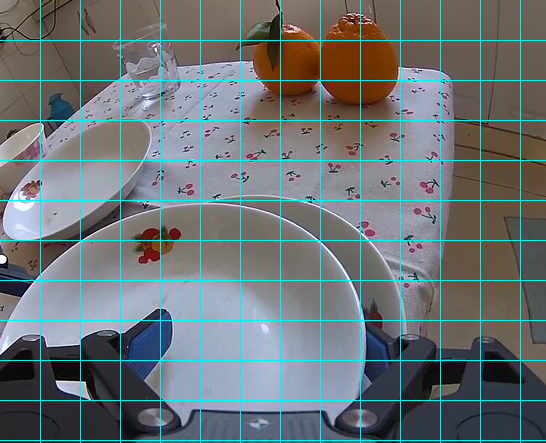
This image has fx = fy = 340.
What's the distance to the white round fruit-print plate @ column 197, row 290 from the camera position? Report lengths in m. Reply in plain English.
From where the picture was taken, the white round fruit-print plate @ column 197, row 290 is about 0.170 metres away.
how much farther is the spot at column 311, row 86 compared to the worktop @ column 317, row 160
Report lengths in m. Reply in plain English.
Behind the worktop @ column 317, row 160, at a greater camera distance, sits the spot at column 311, row 86, by 0.077 metres.
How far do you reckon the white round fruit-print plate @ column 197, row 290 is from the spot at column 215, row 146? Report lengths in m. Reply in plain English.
The 3D distance between the white round fruit-print plate @ column 197, row 290 and the spot at column 215, row 146 comes to 0.197 metres.
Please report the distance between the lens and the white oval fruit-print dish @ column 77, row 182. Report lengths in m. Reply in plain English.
The distance between the lens and the white oval fruit-print dish @ column 77, row 182 is 0.354 metres.
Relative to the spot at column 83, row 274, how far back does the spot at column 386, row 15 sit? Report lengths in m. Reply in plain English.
Subtracting the depth of the spot at column 83, row 274 from that of the spot at column 386, row 15 gives 0.709 metres.
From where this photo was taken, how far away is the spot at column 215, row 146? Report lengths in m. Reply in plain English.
The range from the camera to the spot at column 215, row 146 is 0.332 metres.
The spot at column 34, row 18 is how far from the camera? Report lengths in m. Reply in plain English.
The image puts the spot at column 34, row 18 at a depth of 1.311 metres.
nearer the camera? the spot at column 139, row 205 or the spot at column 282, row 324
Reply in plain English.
In the comparison between the spot at column 139, row 205 and the spot at column 282, row 324, the closer to the camera is the spot at column 282, row 324.
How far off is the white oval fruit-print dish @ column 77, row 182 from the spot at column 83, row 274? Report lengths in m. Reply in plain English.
As the crow flies, the spot at column 83, row 274 to the white oval fruit-print dish @ column 77, row 182 is 0.234 metres.
